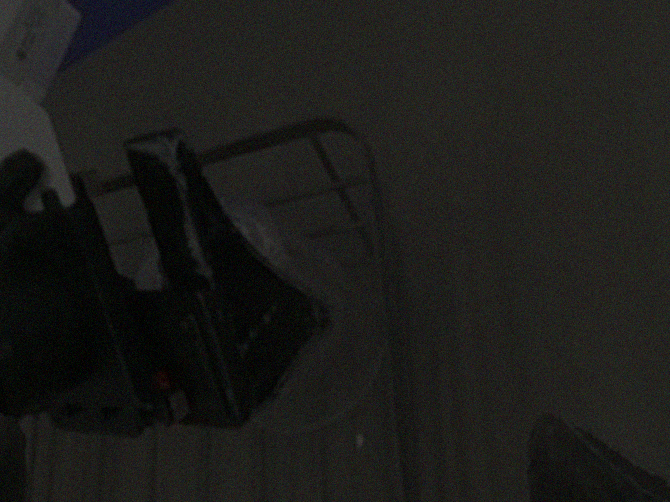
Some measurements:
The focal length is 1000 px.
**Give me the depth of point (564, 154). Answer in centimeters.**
Approximately 48.8 centimetres

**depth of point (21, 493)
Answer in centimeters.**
Approximately 14.5 centimetres

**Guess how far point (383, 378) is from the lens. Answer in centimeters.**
Approximately 47.2 centimetres

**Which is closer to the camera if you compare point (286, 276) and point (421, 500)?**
Point (286, 276)

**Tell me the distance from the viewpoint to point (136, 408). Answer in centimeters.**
Approximately 32.7 centimetres

